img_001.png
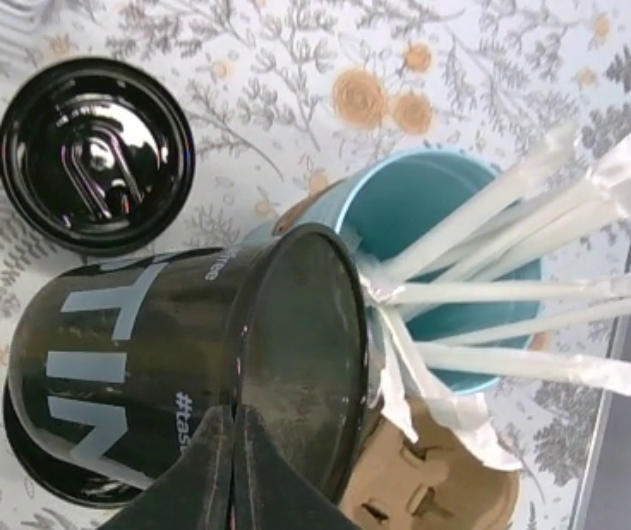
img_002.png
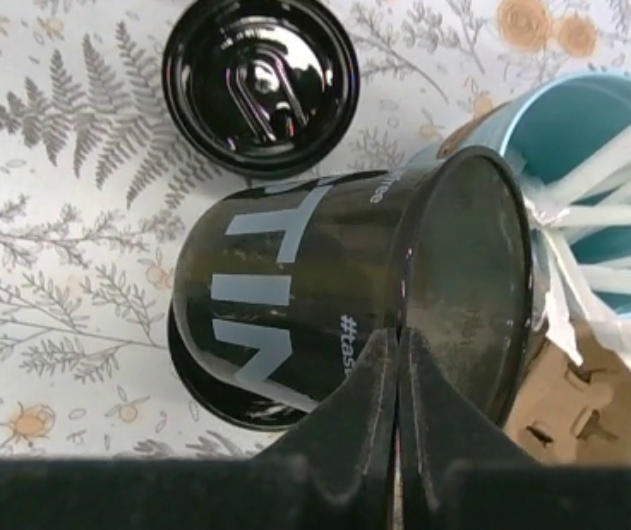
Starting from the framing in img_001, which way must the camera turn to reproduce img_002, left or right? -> left
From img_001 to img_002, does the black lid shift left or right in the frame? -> right
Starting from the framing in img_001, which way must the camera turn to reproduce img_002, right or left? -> left
